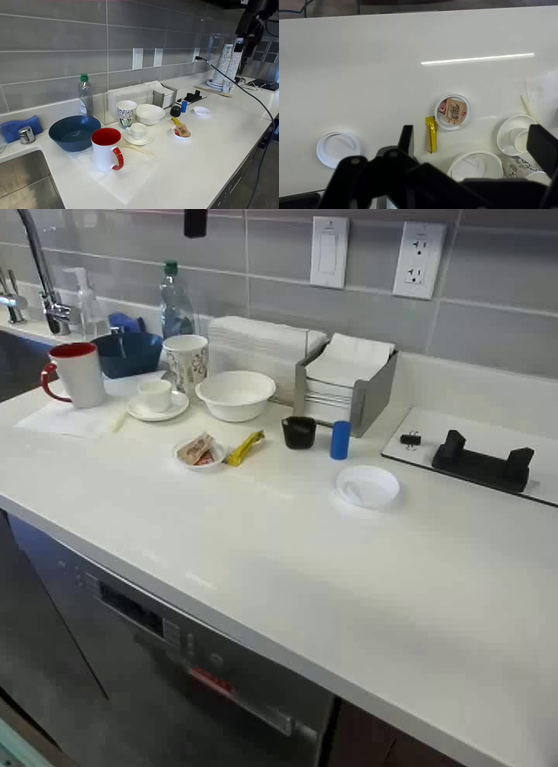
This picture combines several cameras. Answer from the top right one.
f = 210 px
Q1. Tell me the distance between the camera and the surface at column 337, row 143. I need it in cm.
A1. approximately 51.2 centimetres

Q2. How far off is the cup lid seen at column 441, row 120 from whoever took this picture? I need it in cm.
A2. approximately 53.1 centimetres

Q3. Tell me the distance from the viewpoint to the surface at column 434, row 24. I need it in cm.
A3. approximately 46.6 centimetres

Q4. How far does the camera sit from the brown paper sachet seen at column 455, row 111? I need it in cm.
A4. approximately 50.4 centimetres

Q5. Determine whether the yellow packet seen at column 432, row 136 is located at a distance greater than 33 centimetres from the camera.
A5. yes

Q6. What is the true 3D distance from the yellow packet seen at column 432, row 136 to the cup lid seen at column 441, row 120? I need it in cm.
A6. approximately 4.5 centimetres

